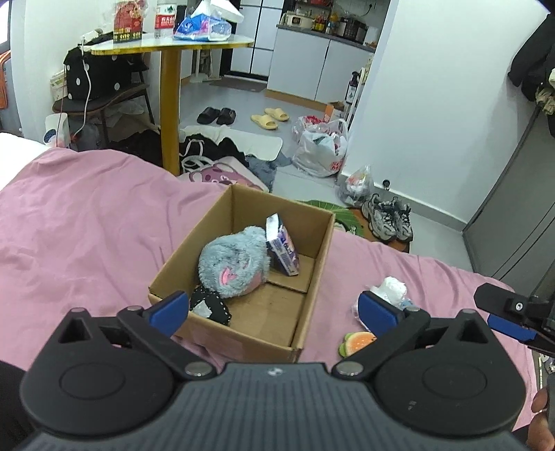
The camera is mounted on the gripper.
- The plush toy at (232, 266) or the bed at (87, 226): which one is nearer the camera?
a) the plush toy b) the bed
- a
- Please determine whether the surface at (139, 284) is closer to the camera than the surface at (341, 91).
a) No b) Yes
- b
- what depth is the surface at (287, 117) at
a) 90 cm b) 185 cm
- b
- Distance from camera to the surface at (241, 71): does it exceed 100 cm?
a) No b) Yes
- b
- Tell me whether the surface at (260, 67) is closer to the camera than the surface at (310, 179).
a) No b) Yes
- a
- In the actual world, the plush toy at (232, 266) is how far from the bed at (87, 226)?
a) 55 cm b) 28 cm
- b
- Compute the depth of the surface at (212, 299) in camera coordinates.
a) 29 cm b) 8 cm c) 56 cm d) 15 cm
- a
